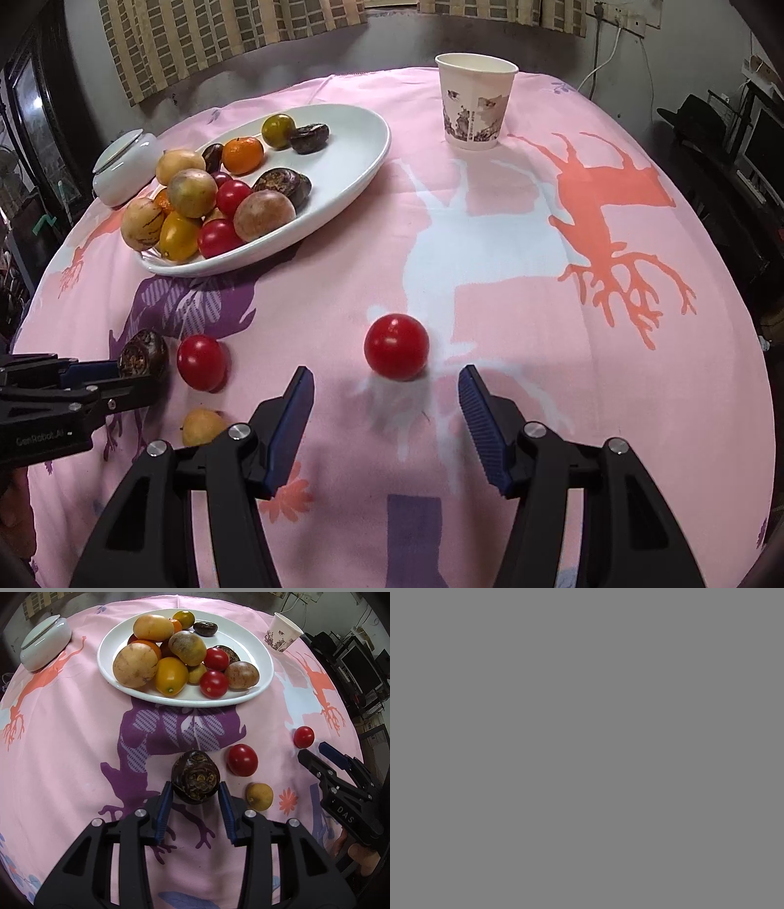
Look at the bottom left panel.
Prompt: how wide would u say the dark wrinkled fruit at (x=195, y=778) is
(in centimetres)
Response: 3.9 cm

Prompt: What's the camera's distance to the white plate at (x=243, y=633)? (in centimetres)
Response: 20.9 cm

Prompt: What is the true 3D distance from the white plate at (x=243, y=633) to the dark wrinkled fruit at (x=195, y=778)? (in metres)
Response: 0.270 m

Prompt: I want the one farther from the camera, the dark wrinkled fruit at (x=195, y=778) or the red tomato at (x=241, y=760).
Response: the red tomato

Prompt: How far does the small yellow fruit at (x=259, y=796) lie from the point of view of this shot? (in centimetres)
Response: 12.6 cm

